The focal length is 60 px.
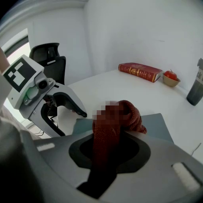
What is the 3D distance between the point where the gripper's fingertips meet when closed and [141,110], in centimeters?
11.0

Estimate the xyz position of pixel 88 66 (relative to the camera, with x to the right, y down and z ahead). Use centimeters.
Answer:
(-29.4, -76.9, 121.5)

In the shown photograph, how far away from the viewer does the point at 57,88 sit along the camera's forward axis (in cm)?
13.4

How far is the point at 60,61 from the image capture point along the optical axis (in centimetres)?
57.4

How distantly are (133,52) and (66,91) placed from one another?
23.35 inches

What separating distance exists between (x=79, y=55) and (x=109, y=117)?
4.563ft

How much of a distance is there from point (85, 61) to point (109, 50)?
28.29 inches

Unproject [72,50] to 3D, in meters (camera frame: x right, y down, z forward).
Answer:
(-0.584, -0.948, 0.903)

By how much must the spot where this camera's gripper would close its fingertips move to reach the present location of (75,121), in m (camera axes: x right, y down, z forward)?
(-0.082, 0.004, 0.050)

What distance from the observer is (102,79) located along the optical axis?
1.117 ft

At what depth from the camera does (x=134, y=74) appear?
325mm

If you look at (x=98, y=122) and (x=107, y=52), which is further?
(x=107, y=52)

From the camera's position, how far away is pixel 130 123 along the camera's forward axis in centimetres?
8.9

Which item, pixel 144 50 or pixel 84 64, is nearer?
pixel 144 50

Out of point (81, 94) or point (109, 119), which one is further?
point (81, 94)

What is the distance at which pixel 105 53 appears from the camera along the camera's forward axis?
673 millimetres

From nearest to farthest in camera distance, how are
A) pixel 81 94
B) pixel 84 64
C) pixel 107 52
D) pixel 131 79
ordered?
pixel 81 94 → pixel 131 79 → pixel 107 52 → pixel 84 64

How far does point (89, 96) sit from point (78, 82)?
0.610 feet

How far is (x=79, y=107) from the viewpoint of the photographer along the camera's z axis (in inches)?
5.85

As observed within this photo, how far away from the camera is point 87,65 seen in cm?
119.7

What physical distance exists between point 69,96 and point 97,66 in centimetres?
107.1

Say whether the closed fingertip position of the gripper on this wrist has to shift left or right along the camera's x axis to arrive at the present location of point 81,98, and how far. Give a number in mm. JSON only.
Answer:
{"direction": "left", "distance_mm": 90}

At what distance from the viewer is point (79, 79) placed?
1.274 meters

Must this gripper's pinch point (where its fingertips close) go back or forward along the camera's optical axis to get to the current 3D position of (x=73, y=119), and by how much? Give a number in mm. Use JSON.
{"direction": "forward", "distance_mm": 56}

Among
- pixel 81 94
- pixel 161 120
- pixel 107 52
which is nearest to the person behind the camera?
pixel 161 120

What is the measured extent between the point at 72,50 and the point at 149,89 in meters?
1.387

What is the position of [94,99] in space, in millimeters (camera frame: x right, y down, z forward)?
(-25, -6, 214)
